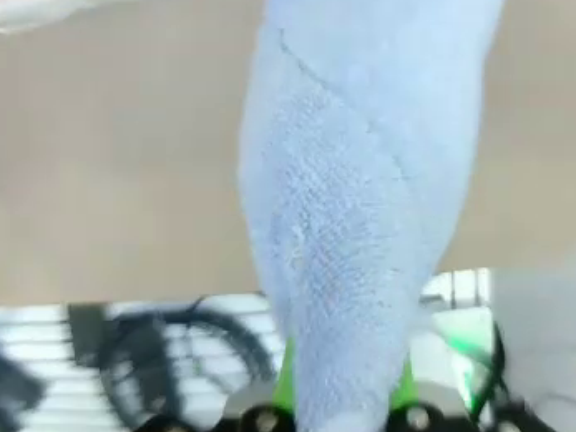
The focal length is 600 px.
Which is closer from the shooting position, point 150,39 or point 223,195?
point 150,39

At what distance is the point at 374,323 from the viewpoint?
0.381ft

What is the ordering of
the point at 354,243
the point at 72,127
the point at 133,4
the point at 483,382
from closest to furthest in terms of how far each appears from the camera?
the point at 354,243 < the point at 133,4 < the point at 72,127 < the point at 483,382

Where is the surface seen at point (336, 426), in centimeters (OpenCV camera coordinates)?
(0.8, 3.9, 10.7)

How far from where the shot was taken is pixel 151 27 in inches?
18.90

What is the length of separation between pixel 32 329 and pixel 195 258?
14.38 inches

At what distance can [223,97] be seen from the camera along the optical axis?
497 mm

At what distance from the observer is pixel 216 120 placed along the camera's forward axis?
505mm

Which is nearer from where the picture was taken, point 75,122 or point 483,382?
point 75,122

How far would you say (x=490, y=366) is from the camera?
706 mm

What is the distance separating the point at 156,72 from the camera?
0.49 meters

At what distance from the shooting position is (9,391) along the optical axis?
794 mm

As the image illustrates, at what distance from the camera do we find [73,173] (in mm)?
532

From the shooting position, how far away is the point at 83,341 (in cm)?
75.4

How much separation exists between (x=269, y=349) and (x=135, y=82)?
392 millimetres

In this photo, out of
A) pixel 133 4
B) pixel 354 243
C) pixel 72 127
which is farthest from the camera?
pixel 72 127

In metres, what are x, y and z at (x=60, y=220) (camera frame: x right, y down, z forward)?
(-0.218, 0.006, 0.549)

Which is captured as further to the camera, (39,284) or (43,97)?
(39,284)

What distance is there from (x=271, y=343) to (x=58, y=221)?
1.046ft

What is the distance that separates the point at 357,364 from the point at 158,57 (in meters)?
0.43

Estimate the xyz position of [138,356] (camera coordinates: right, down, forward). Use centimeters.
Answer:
(-19.5, 18.2, 75.1)

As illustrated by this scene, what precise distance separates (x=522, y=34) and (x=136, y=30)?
12.84 inches

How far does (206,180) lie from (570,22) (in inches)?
13.61
